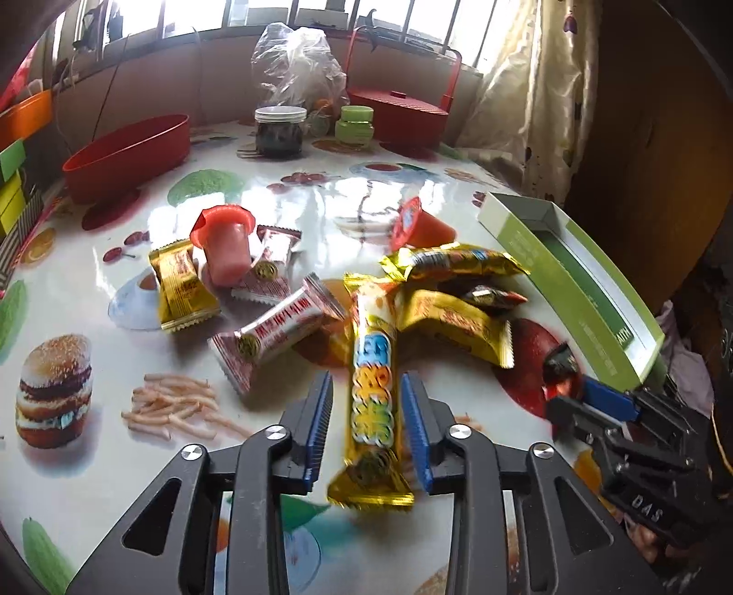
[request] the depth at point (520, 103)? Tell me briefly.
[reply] That's 0.562m.
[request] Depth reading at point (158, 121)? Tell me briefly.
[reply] Approximately 0.299m.
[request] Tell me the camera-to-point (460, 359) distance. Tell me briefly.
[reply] Roughly 0.166m.
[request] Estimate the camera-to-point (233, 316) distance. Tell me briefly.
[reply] The depth is 0.156m.
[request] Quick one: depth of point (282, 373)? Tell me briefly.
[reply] It's about 0.141m away.
